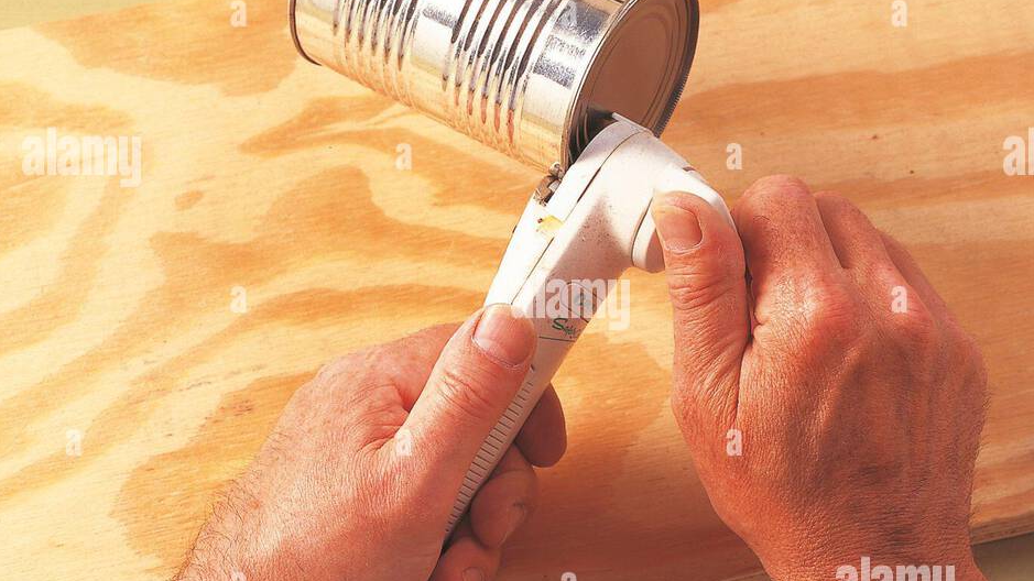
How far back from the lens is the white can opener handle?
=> 0.752 m
